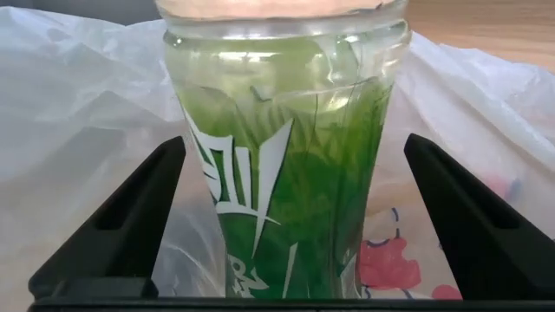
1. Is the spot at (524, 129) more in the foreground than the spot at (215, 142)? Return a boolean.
false
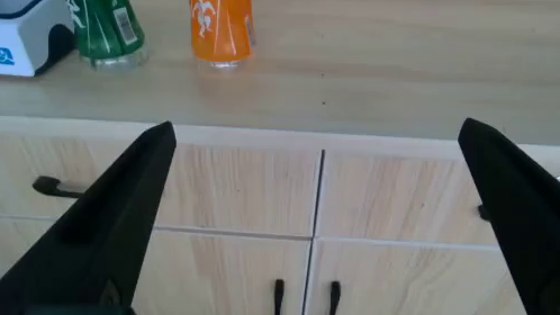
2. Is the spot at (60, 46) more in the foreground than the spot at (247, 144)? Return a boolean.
false
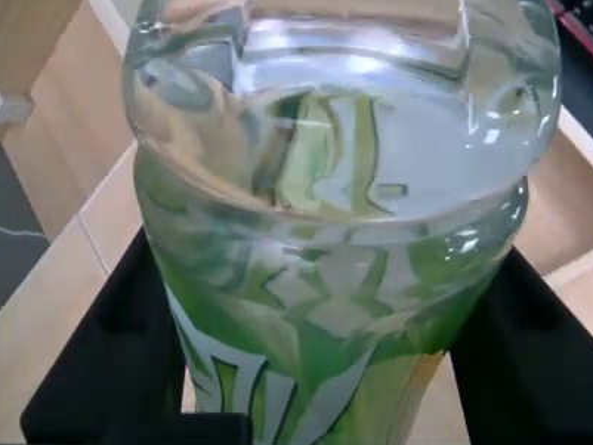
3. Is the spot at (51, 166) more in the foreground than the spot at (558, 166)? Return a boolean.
false
